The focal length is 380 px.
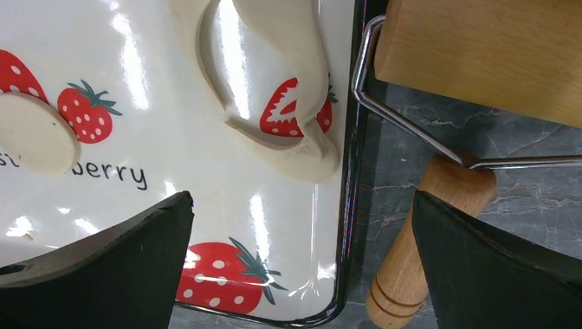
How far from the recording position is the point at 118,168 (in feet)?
0.738

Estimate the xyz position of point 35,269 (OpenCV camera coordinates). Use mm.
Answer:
(-50, 21, 76)

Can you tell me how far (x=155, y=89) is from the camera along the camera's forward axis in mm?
188

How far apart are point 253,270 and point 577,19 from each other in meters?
0.213

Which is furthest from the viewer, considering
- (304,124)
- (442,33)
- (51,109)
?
(51,109)

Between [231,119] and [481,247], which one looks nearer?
[481,247]

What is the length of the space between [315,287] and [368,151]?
0.336ft

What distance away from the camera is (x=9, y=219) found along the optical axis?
0.281 metres

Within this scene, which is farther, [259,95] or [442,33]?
[259,95]

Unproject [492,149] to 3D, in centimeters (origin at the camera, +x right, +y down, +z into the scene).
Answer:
(9.2, -0.7, 16.7)

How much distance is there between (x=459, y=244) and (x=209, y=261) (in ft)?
0.616

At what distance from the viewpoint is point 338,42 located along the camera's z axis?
153mm

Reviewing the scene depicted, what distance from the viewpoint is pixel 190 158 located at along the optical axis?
20.8cm

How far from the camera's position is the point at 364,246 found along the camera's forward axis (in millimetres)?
220

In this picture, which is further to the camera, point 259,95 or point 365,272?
point 365,272

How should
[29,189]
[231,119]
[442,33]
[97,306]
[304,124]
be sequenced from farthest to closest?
[29,189] > [231,119] > [304,124] > [442,33] > [97,306]

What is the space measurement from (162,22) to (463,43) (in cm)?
12.6

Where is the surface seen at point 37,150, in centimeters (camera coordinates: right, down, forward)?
(-15.2, -0.9, 22.8)

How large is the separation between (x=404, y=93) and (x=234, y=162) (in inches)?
3.73

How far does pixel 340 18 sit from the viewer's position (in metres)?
0.148

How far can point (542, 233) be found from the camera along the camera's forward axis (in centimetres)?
18.6

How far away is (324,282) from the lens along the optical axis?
0.233 metres

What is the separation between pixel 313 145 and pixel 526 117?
0.304ft
